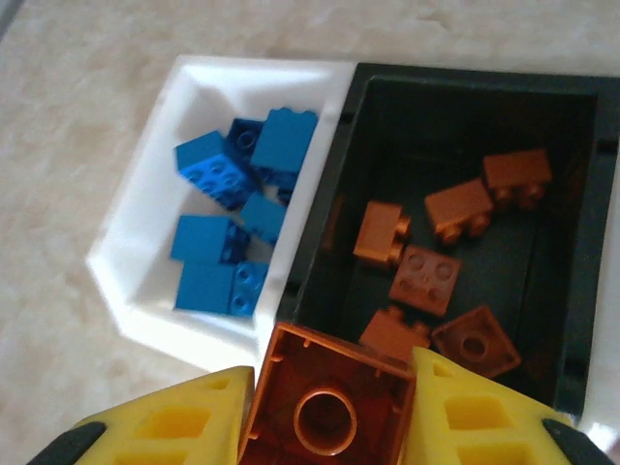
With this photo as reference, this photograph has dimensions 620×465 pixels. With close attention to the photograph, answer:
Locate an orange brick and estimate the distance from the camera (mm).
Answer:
(329,387), 78 mm

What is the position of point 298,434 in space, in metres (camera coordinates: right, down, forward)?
(-0.002, 0.041, 0.078)

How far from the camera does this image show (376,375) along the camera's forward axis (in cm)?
8.1

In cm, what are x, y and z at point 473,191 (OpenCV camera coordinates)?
(8.9, -2.5, 20.7)

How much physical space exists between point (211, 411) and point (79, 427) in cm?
2.1

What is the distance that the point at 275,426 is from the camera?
0.083 metres

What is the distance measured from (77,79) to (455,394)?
1.525 feet

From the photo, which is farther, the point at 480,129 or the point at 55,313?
the point at 55,313

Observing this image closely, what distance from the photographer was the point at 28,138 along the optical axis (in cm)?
39.0

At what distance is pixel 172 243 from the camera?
0.837 ft

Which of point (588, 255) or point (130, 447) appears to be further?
point (588, 255)

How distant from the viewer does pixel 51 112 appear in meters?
0.391

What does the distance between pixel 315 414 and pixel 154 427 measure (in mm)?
34

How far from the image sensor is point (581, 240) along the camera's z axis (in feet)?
0.478

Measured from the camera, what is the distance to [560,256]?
162 mm

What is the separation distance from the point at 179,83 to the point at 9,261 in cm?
25.0

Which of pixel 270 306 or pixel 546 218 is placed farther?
pixel 546 218

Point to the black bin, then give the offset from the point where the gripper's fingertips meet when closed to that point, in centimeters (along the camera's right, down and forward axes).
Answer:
(465, 79), offset (7.3, -11.0, 8.7)

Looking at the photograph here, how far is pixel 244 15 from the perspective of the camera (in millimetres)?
350
